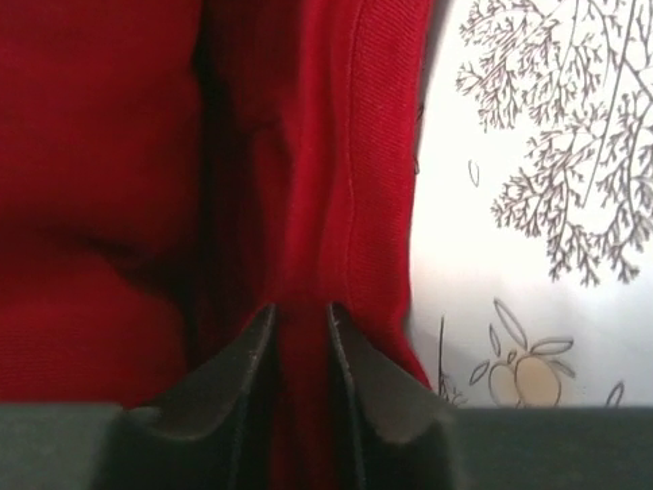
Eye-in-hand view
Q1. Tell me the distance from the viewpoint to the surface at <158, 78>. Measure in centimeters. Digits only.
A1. 12.4

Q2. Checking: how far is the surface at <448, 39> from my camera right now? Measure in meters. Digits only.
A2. 0.109

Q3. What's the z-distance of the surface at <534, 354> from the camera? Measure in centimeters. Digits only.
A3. 9.5

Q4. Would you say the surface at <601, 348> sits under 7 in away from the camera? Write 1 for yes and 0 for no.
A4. 1

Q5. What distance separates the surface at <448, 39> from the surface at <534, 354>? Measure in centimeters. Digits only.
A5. 6.4

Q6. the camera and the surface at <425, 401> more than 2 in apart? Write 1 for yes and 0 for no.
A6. 1

